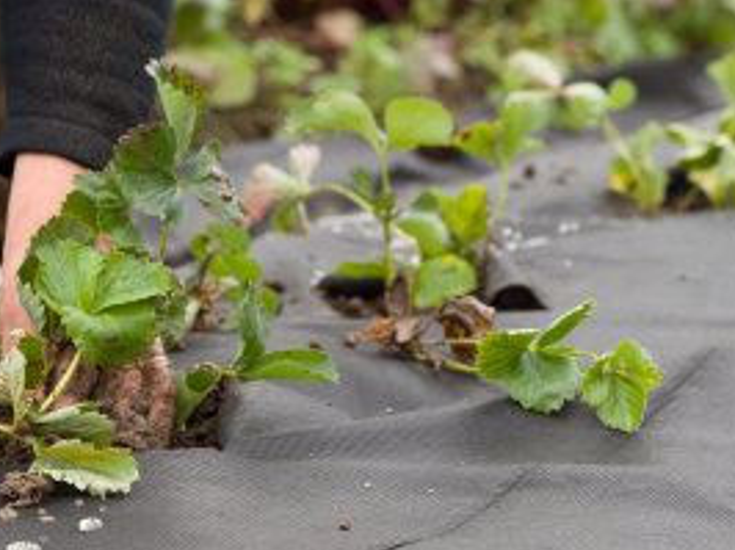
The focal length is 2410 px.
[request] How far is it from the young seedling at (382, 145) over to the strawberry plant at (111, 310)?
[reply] 0.35 m
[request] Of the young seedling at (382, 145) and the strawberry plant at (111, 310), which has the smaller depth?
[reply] the strawberry plant
